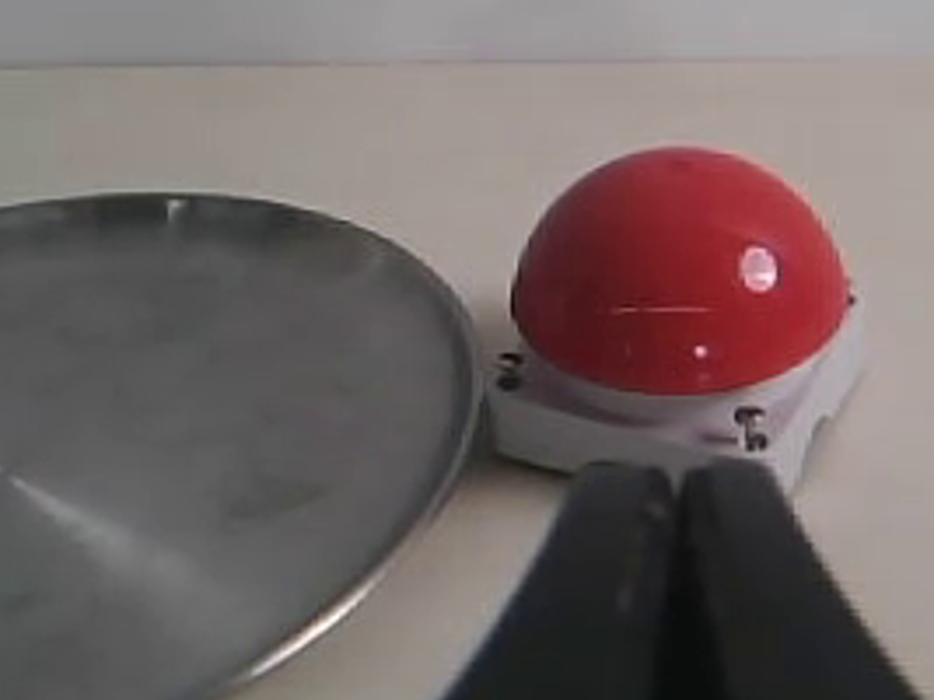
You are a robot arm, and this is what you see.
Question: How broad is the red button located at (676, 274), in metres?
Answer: I'd say 0.089 metres.

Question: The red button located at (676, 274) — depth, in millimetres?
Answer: About 451 millimetres.

